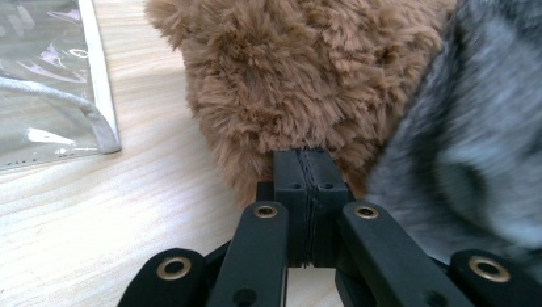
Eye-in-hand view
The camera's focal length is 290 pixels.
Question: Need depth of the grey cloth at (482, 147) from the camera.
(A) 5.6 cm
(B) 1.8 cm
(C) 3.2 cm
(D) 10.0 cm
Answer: D

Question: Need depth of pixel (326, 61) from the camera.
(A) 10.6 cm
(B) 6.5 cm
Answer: A

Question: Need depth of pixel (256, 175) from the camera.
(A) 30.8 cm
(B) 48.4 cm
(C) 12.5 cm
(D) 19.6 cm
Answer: C

